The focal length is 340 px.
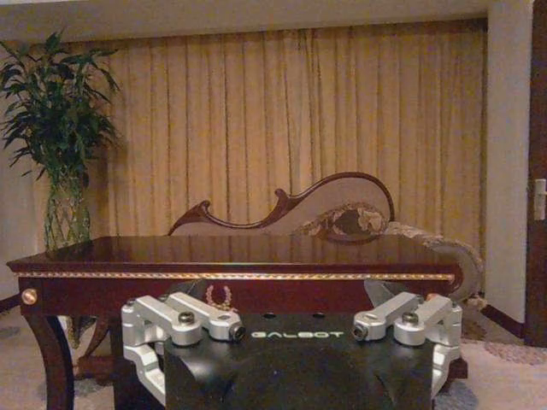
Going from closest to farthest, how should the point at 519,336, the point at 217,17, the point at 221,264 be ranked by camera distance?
the point at 221,264
the point at 519,336
the point at 217,17

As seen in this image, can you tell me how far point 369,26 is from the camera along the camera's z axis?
2851 mm

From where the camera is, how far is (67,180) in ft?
7.95

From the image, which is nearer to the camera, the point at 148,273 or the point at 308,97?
the point at 148,273

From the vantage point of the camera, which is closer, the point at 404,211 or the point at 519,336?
the point at 519,336

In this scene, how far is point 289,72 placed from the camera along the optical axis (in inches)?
114.27

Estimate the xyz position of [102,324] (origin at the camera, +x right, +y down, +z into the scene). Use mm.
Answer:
(-801, 566, 1596)

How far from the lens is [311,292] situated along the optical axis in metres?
0.84

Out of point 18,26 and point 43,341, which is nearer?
point 43,341

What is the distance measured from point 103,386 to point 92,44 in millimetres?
2815

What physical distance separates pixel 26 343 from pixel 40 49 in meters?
2.46

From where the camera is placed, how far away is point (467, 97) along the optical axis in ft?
9.22

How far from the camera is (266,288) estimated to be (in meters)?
0.85

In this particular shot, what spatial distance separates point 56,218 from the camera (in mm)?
2476

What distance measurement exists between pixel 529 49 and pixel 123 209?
3254mm

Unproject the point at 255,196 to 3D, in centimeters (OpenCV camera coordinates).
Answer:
(-12.0, -9.1, 300.4)

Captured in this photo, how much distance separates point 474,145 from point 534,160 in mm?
928

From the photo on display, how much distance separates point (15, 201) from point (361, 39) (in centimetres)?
335.4

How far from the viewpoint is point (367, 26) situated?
2852mm

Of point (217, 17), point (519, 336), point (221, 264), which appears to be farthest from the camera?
point (217, 17)

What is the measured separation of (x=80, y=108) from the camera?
237.5 cm

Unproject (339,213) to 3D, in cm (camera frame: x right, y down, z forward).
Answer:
(45.3, 4.5, 215.3)

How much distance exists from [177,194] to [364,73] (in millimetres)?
1965
